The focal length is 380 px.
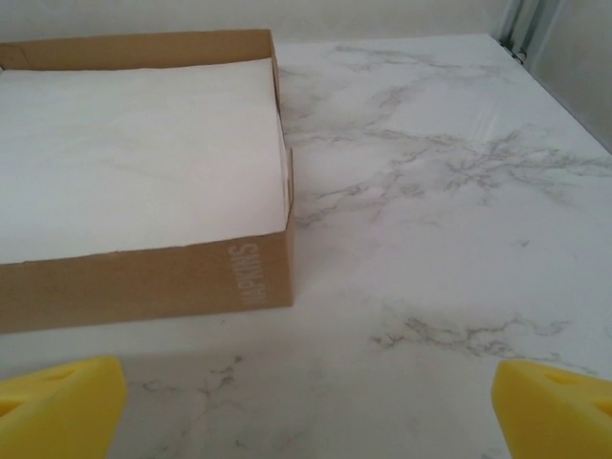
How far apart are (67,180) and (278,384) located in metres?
0.147

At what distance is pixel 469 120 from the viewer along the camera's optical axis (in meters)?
0.303

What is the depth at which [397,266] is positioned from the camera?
20.9 centimetres

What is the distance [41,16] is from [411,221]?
431 mm

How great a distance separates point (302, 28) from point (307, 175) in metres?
0.246

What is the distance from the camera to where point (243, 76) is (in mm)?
272

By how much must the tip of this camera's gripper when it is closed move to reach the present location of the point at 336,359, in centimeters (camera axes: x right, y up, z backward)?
(1.4, -2.3, -8.2)

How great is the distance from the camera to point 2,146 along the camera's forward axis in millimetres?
210

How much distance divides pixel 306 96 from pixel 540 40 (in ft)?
0.943

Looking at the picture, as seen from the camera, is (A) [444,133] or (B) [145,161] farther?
(A) [444,133]

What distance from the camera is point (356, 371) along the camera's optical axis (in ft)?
0.563

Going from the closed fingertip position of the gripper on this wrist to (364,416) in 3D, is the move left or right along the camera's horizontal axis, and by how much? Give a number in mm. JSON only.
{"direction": "right", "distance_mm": 24}

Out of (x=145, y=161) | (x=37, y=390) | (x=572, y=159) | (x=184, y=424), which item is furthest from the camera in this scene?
(x=572, y=159)

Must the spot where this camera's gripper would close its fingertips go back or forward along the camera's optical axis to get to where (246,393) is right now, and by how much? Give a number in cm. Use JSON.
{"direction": "forward", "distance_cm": 7.3}

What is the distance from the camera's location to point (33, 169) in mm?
197

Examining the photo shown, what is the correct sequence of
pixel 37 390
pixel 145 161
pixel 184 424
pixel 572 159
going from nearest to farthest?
1. pixel 37 390
2. pixel 184 424
3. pixel 145 161
4. pixel 572 159

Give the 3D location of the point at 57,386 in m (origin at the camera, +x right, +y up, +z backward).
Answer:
(-0.049, -0.030, -0.074)

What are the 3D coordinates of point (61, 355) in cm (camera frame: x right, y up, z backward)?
(-11.6, -5.8, -17.8)

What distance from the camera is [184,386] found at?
6.61 inches

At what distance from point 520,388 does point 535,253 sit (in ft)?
0.519

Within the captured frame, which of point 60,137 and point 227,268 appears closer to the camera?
point 227,268

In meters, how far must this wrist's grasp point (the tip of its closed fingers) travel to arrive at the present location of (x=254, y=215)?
0.088

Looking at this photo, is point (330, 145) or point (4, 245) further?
point (330, 145)

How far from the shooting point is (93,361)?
85mm

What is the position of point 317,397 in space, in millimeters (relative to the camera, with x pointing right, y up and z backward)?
(5, -72, -164)

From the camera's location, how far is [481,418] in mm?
158

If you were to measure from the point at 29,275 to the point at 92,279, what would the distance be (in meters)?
0.024
